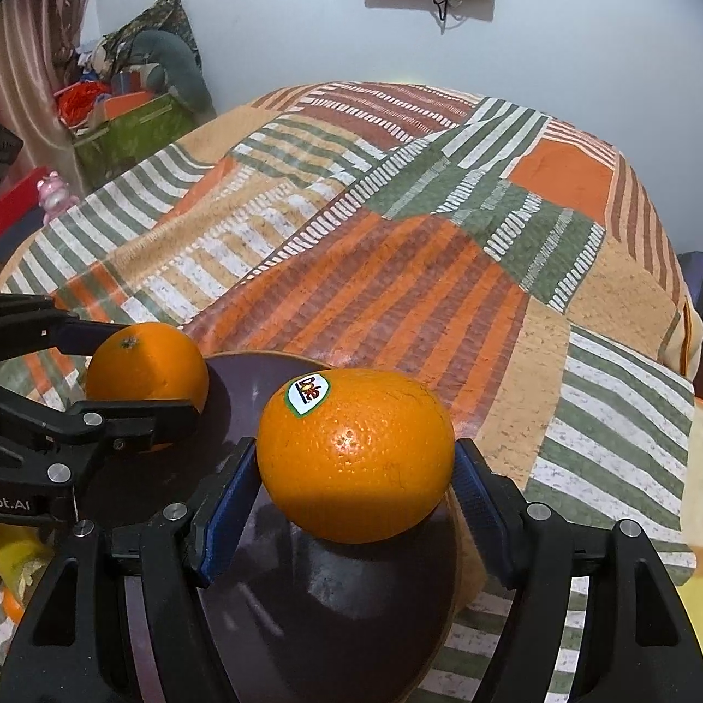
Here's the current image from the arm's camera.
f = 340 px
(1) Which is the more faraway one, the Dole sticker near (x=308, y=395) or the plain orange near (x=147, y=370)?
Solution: the plain orange
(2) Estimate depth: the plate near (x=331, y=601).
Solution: 11 cm
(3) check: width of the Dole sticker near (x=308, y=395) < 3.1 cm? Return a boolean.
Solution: true
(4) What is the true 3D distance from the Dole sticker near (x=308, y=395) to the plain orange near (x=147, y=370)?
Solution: 8 cm
